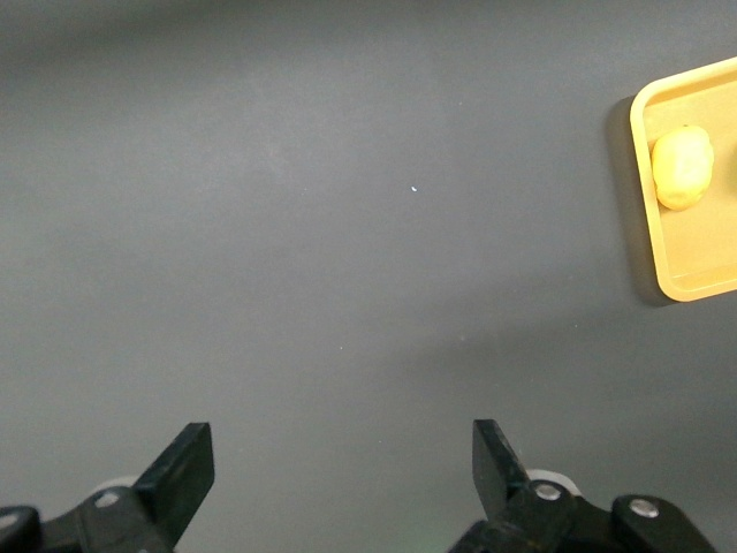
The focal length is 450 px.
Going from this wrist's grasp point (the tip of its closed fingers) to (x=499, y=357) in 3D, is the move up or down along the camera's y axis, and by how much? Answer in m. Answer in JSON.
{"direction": "down", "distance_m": 0.039}

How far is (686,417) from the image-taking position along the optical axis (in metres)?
0.599

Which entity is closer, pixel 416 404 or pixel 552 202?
pixel 552 202

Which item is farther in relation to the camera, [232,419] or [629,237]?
[232,419]

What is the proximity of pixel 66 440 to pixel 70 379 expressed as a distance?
0.311 ft

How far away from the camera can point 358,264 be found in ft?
1.885

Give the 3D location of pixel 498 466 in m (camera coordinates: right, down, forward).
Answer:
(0.034, 0.050, 0.120)

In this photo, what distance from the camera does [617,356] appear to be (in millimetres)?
586

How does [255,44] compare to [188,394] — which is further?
[188,394]

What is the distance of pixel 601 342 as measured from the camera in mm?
584

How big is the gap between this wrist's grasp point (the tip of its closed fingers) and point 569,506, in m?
0.085

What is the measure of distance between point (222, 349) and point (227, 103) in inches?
12.46

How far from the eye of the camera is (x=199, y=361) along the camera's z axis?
60.5 cm

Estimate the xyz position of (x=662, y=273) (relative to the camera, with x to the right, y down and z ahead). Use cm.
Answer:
(35.6, -1.0, 54.3)

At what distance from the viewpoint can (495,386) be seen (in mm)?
599

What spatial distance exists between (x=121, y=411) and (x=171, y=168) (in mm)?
345

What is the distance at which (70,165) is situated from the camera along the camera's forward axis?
1.845 feet

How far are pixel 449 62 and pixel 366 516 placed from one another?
2.025 feet

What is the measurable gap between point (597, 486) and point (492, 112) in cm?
52.7

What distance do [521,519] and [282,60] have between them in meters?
0.557

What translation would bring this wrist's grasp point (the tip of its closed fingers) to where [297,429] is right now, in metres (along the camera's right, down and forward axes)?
(-0.093, 0.143, 0.454)

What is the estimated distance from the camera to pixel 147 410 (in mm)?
620

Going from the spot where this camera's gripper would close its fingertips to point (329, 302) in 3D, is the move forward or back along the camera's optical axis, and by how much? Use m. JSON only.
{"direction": "forward", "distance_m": 0.421}

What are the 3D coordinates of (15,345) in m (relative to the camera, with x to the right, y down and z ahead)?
(-0.490, 0.087, 0.608)

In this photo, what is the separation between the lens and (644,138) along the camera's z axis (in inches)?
20.03
